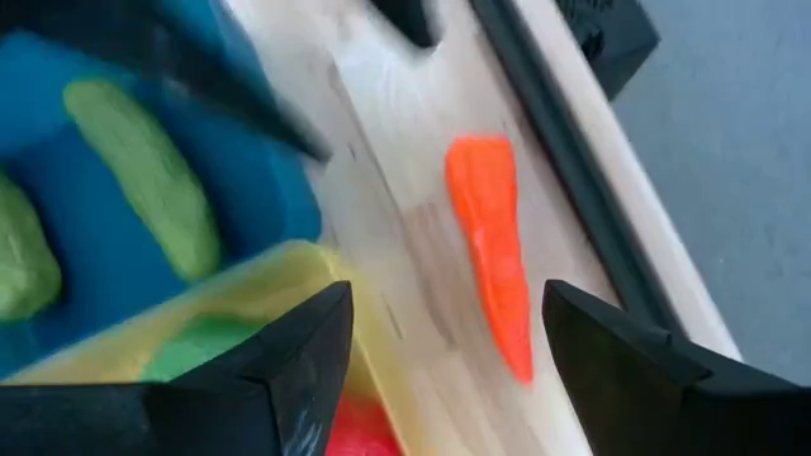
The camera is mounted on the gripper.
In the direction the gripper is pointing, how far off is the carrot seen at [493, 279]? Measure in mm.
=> roughly 108 millimeters
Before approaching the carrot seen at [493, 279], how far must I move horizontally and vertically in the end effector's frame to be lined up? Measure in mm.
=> right 37 millimeters; down 50 millimeters
